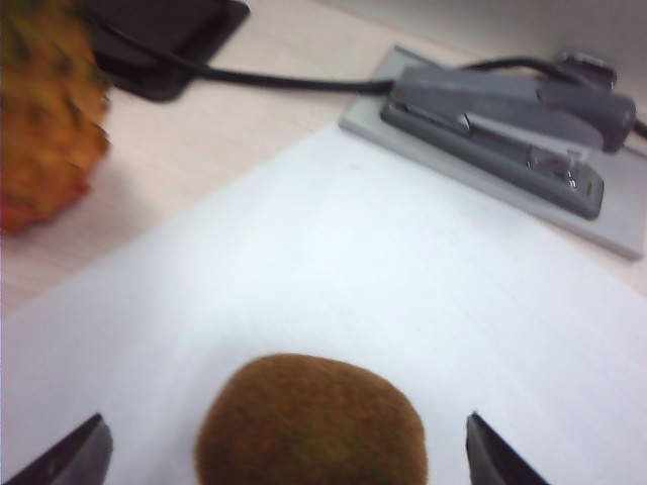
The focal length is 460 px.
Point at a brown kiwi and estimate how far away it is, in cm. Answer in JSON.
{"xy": [311, 425], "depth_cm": 12.4}
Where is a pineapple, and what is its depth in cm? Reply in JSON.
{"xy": [40, 132], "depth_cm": 15.9}
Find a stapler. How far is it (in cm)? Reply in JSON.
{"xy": [505, 132], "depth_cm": 25.3}
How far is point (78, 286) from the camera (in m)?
0.191
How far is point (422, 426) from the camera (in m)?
0.142
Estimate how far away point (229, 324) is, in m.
0.193
